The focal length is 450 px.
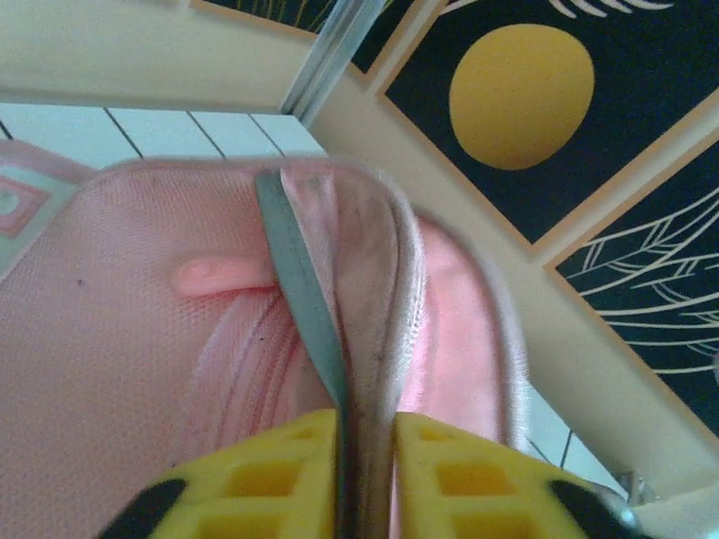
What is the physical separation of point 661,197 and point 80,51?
64.1cm

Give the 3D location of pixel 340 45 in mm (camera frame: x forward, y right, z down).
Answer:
(653, -24, -335)

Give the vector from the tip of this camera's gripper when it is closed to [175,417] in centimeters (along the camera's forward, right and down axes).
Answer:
(9.6, -7.9, 2.8)

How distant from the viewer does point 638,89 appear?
0.498 m

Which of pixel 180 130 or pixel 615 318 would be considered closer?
pixel 180 130

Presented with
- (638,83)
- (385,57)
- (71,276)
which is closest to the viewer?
(71,276)

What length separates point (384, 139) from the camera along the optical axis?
0.675m

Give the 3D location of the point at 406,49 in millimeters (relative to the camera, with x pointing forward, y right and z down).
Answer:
(626, 69, -315)

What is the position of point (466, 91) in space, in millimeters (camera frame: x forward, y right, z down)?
(597, 148, -244)

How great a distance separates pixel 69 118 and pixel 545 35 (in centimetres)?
53.3

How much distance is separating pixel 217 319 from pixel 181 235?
54 millimetres

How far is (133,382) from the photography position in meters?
0.199

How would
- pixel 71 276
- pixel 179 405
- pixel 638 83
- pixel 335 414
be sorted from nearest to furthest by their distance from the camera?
pixel 335 414
pixel 179 405
pixel 71 276
pixel 638 83

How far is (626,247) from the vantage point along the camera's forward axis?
542mm

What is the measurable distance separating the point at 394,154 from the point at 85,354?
21.44 inches

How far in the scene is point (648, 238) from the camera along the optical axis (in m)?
0.527

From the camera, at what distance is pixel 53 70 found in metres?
0.424

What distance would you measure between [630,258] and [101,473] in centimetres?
57.9

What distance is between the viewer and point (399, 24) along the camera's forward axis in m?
0.622

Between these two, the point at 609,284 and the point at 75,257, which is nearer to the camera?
the point at 75,257

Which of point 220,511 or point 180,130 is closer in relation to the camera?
point 220,511

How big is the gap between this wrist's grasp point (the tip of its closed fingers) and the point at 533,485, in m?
0.039

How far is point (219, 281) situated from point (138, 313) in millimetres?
43

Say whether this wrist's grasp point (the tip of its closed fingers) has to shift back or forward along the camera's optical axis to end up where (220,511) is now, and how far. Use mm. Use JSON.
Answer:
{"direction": "back", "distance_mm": 35}

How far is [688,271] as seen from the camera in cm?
51.4

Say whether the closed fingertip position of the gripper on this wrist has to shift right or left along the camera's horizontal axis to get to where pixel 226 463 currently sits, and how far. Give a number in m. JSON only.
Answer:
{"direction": "left", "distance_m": 0.022}

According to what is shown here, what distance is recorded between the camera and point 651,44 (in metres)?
0.484
